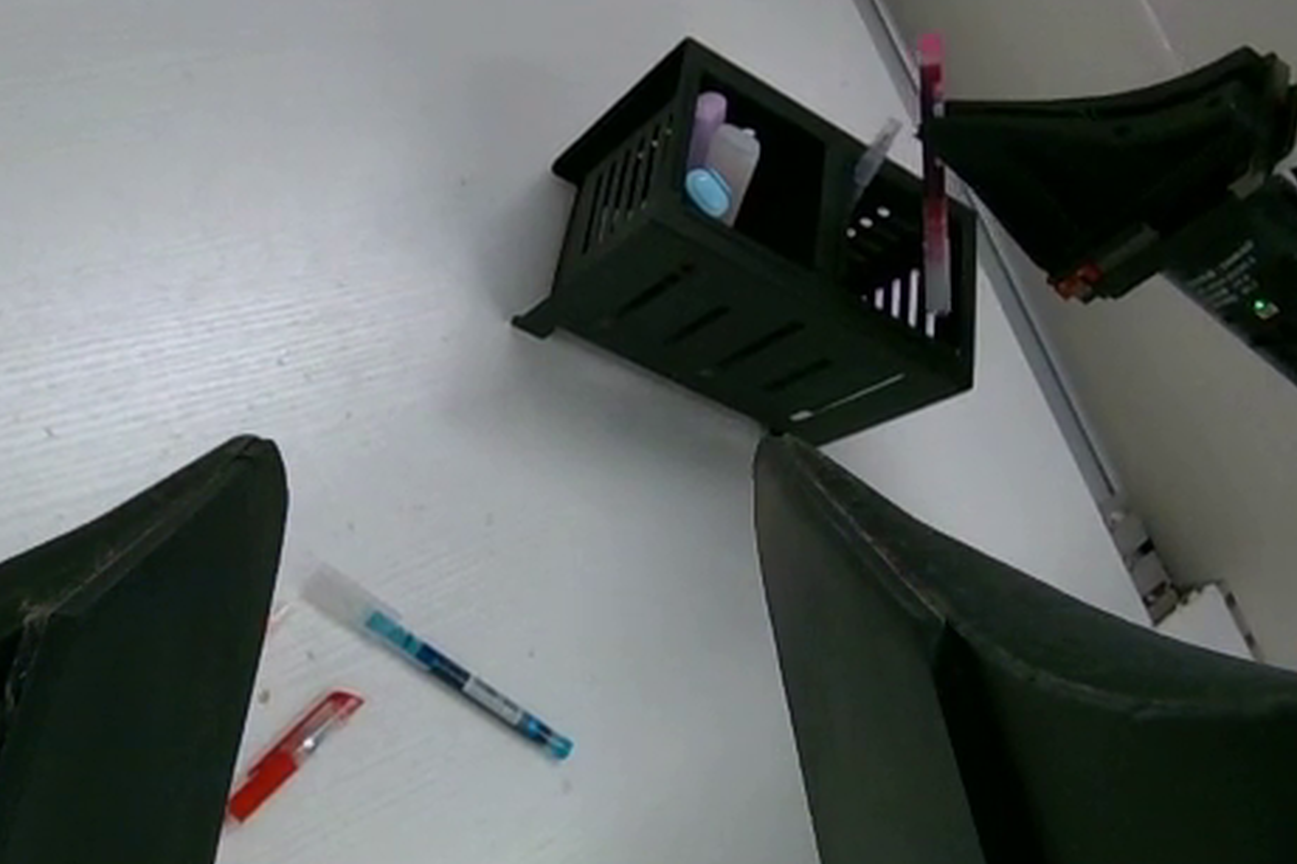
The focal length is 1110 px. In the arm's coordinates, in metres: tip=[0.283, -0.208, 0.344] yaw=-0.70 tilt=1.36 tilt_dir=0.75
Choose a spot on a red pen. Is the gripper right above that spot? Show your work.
Red pen: at (299, 744)
Spot straight below the gripper: (120, 707)
Offset right in the image ≈ 0.070 m
Offset up in the image ≈ -0.010 m
Image right, in the arm's axes = (cos(yaw), sin(yaw)) = (cos(-0.70), sin(-0.70)) = (0.765, -0.644)
Image up, in the arm's axes = (-sin(yaw), cos(yaw)) = (0.644, 0.765)
Move = offset right · image right + offset up · image up = 0.070 · (0.765, -0.644) + (-0.010) · (0.644, 0.765) = (0.047, -0.053) m
Goal = tip + move = (0.283, -0.208) + (0.047, -0.053) = (0.330, -0.261) m
Length of the move = √(0.047² + (-0.053)²) = 0.071 m
Lined up (within 0.02 m)? 0.071 ≥ 0.02, so no
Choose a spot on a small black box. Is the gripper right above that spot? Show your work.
Small black box: at (786, 313)
Spot straight below the gripper: (120, 707)
Offset right in the image ≈ 0.241 m
Offset up in the image ≈ 0.169 m
Image right, in the arm's axes = (cos(yaw), sin(yaw)) = (cos(-0.70), sin(-0.70)) = (0.765, -0.644)
Image up, in the arm's axes = (-sin(yaw), cos(yaw)) = (0.644, 0.765)
Move = offset right · image right + offset up · image up = 0.241 · (0.765, -0.644) + 0.169 · (0.644, 0.765) = (0.293, -0.026) m
Goal = tip + move = (0.283, -0.208) + (0.293, -0.026) = (0.576, -0.234) m
Length of the move = √(0.293² + (-0.026)²) = 0.294 m
Lined up (within 0.02 m)? 0.294 ≥ 0.02, so no
